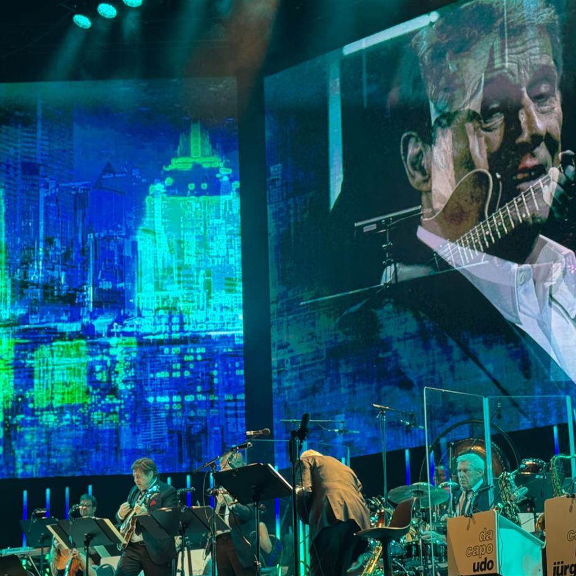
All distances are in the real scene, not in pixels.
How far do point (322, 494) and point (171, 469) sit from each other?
991 centimetres

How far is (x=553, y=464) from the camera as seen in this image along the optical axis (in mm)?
15156

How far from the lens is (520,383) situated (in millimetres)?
18719

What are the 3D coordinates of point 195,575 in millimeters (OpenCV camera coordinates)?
(-1037, 3225, 20406)

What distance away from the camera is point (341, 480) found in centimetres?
1387

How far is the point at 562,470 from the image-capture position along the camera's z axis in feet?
50.4

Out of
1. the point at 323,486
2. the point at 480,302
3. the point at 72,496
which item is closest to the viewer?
the point at 323,486

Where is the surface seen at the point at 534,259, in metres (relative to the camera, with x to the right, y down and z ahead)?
(2.56, -0.30, 18.89)

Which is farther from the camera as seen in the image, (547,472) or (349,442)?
(349,442)

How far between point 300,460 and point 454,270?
678cm

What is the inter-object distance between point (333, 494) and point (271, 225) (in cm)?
1038

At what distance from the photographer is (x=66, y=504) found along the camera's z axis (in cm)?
2391

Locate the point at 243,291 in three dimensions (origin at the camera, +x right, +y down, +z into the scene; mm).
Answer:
(-603, 42, 24547)

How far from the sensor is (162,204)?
2534cm

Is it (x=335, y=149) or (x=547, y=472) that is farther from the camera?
(x=335, y=149)

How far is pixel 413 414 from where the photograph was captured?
1967cm

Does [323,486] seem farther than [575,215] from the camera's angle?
No

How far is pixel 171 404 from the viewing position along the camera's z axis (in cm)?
2397

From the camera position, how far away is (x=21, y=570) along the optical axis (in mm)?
13766

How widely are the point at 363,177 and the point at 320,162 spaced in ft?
3.41

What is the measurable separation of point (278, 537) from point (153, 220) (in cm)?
917

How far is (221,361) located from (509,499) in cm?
996

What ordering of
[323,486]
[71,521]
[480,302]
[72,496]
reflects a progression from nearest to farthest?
[323,486]
[71,521]
[480,302]
[72,496]
